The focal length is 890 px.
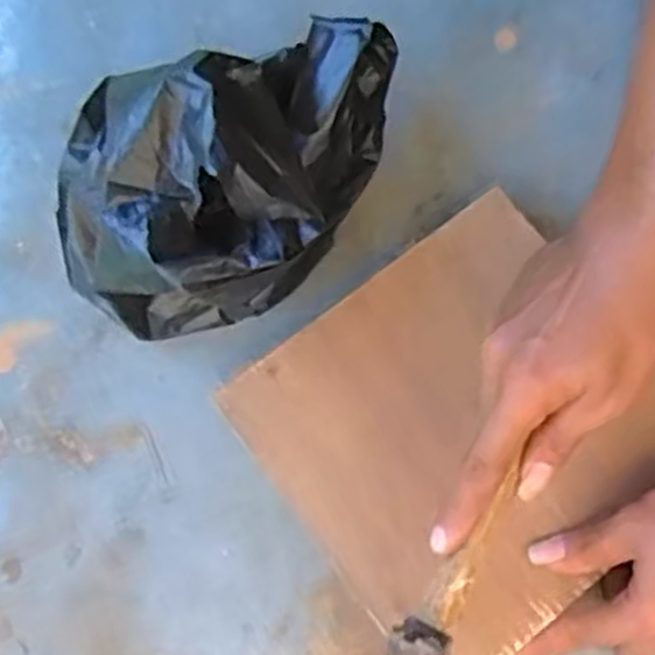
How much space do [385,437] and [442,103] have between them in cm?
25.3

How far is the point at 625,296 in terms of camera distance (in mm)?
400

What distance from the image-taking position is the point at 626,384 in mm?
410

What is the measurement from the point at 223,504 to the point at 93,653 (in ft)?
0.341

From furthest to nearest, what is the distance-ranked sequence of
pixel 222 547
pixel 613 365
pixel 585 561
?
1. pixel 222 547
2. pixel 585 561
3. pixel 613 365

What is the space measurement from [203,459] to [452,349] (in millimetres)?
168

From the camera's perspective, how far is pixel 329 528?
1.725ft

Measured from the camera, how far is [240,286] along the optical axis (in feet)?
1.651

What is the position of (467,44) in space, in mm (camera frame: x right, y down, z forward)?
(104, -210, 642)

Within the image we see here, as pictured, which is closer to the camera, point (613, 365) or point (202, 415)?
point (613, 365)

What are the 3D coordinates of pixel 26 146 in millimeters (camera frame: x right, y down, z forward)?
(-203, -127, 650)

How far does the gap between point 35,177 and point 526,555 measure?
40.9 cm

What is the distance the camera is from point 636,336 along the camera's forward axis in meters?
0.405

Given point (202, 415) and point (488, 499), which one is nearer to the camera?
point (488, 499)

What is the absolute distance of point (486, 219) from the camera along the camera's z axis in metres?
0.555

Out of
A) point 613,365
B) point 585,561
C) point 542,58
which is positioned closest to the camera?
point 613,365

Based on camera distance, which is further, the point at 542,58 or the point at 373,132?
the point at 542,58

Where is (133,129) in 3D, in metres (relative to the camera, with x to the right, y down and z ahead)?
(-0.105, -0.110, 0.512)

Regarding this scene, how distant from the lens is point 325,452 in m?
0.530

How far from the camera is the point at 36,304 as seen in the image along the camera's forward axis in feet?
2.000

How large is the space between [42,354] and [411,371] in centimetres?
23.6

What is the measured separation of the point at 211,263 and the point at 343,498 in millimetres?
153

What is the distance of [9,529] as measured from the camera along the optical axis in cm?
57.6
